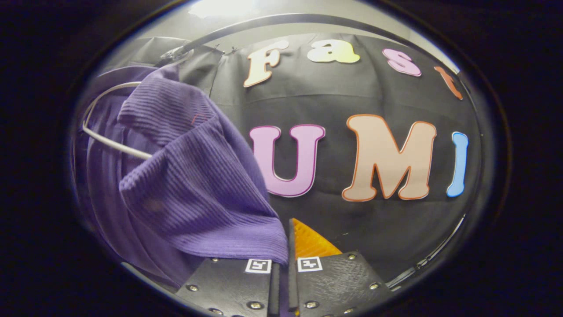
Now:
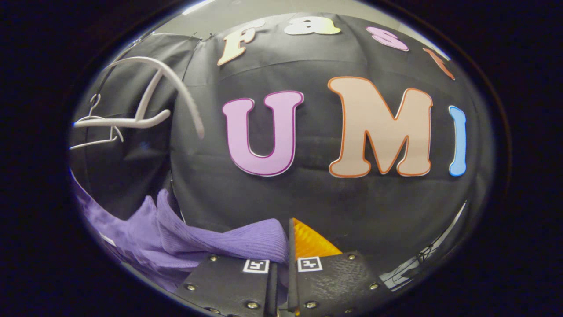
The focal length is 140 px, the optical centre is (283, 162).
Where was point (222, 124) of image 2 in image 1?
[249, 147]
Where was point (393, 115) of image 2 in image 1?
[399, 149]
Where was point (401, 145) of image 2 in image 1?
[403, 174]
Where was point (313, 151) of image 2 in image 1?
[330, 177]
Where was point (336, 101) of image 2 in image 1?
[352, 137]
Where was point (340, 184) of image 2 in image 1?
[350, 205]
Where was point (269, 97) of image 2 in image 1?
[294, 129]
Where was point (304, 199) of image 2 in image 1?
[319, 218]
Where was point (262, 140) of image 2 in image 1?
[286, 166]
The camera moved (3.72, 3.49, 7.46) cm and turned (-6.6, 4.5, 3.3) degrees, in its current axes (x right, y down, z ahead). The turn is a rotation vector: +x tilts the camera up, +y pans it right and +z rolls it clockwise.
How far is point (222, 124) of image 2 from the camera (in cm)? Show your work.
Same point in image 1: (249, 147)
Lens distortion: too large to triangulate
Depth by eye ~ 47.7 cm
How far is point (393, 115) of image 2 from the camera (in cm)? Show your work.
Same point in image 1: (399, 149)
Lens distortion: too large to triangulate
Depth by eye ~ 26.9 cm
